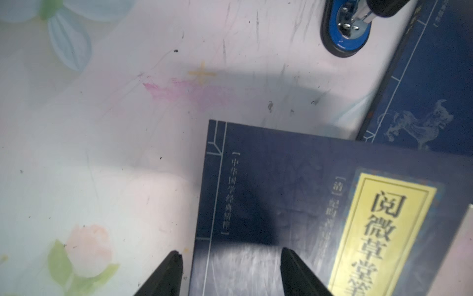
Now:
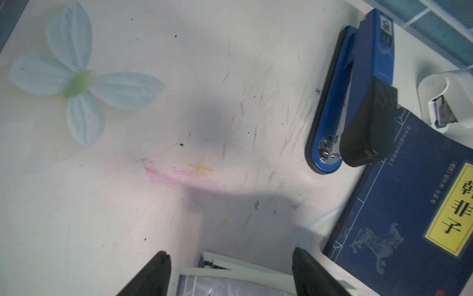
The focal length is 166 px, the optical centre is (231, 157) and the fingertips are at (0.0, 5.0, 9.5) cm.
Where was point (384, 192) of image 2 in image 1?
[427, 63]
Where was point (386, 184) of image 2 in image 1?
[429, 52]
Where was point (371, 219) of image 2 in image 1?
[411, 99]
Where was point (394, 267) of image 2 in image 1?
[440, 149]
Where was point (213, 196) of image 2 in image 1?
[221, 104]
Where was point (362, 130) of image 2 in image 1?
out of view
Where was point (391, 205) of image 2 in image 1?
[436, 78]
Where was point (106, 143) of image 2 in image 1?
[98, 63]
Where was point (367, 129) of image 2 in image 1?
out of view
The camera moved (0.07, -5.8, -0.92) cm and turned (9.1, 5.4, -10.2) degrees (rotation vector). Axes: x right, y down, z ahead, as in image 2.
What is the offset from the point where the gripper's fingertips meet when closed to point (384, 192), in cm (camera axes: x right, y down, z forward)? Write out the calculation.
Match in image 1: (427, 63)
Lens distortion: small, but non-square pixels can throw off triangulation
Depth ≈ 18.4 cm
Right of the camera ≈ 17.1 cm
Down from the camera ≈ 3.6 cm
Offset = (right, down, depth) - fingertips = (17.1, 3.6, 18.4) - (0.0, 5.0, 9.5) = (17.1, -1.4, 8.9) cm
Would the fingertips close on that exact spot? no
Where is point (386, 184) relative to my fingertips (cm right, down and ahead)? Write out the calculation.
Match in image 1: (429, 52)
Lens distortion: small, but non-square pixels can throw off triangulation
Depth ≈ 18.5 cm
Right of the camera ≈ 17.4 cm
Down from the camera ≈ 2.7 cm
Offset = (right, down, depth) - fingertips = (17.4, 2.7, 18.5) - (0.0, 5.0, 9.5) = (17.4, -2.3, 9.0) cm
Would the fingertips close on that exact spot? no
